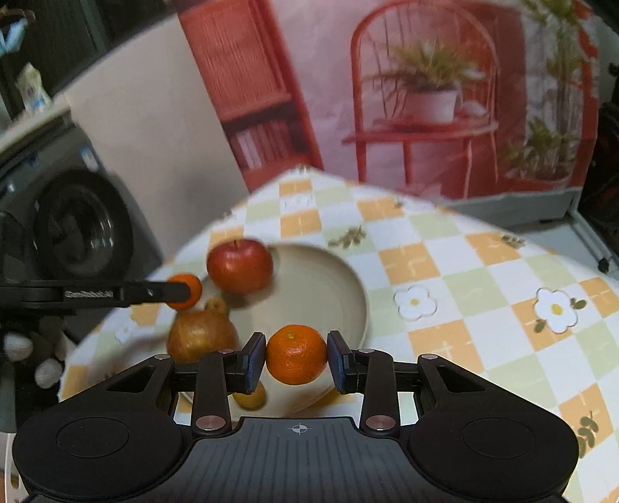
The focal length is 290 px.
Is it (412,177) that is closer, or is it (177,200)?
(412,177)

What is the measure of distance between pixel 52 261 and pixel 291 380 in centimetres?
97.0

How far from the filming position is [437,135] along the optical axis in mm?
631

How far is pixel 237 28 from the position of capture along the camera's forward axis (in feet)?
1.481

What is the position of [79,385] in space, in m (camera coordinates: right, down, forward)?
(-0.291, 0.154, 0.282)

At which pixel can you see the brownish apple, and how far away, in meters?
[201,337], 0.216 meters

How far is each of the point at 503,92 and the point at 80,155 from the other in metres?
1.435

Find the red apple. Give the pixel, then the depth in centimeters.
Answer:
(240,266), 27.4 centimeters

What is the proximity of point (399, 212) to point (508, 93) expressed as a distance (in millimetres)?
612

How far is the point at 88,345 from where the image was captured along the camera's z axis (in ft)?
1.085

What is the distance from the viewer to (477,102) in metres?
0.548

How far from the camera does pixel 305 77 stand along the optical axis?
0.546 metres

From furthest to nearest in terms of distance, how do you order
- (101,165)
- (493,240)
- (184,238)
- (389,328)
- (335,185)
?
(184,238), (101,165), (335,185), (493,240), (389,328)

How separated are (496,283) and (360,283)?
0.147 metres

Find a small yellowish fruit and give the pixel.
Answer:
(250, 396)

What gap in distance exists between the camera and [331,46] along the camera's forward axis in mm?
492

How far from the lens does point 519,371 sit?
17.7 centimetres

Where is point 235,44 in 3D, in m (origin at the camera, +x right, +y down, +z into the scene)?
(-0.134, -0.496, 0.481)

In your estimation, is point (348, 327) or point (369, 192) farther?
point (369, 192)

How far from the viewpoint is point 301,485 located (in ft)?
0.124

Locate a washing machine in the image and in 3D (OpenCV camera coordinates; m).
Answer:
(77, 228), at (-0.914, -0.174, 0.945)
